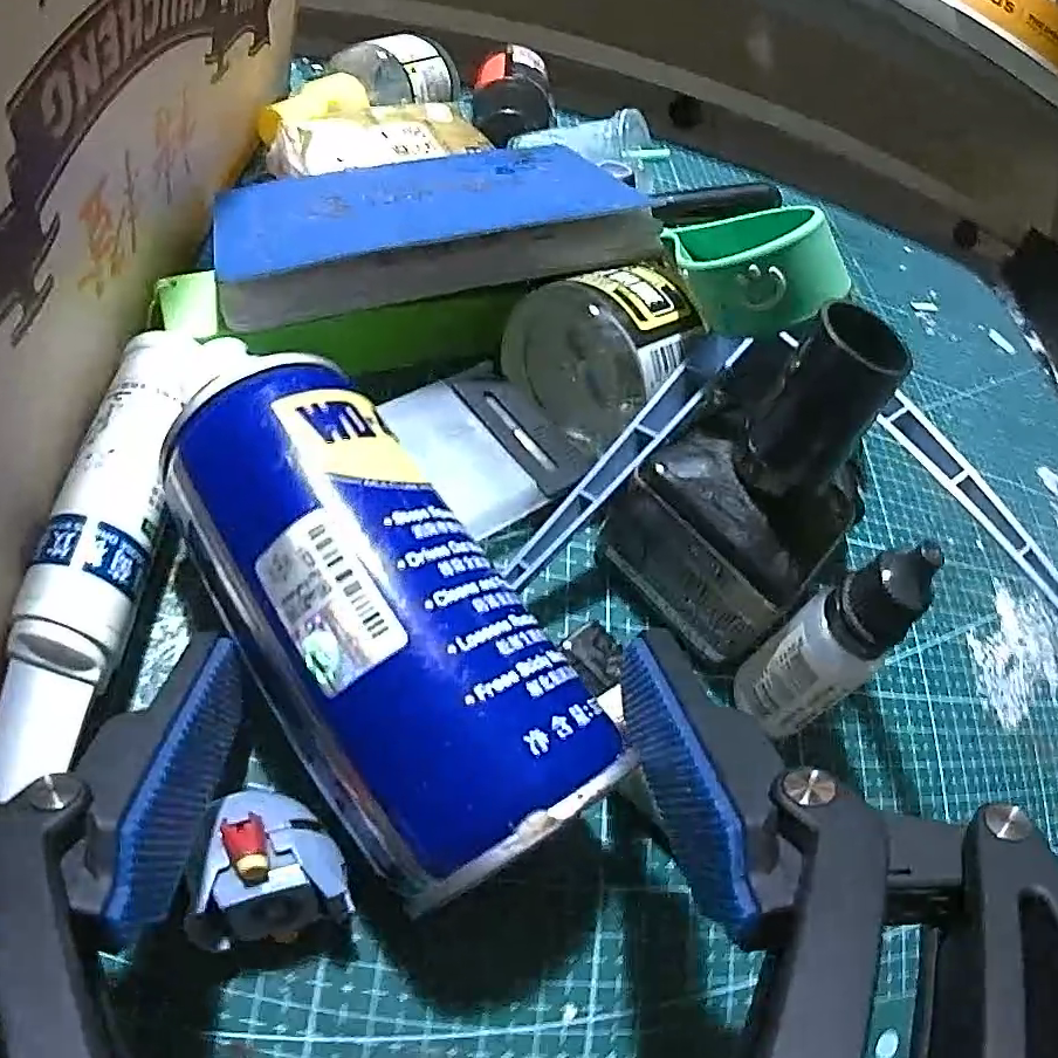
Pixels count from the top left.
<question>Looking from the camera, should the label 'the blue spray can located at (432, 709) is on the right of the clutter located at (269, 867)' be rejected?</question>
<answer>no</answer>
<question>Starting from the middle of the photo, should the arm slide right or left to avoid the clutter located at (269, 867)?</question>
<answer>right</answer>
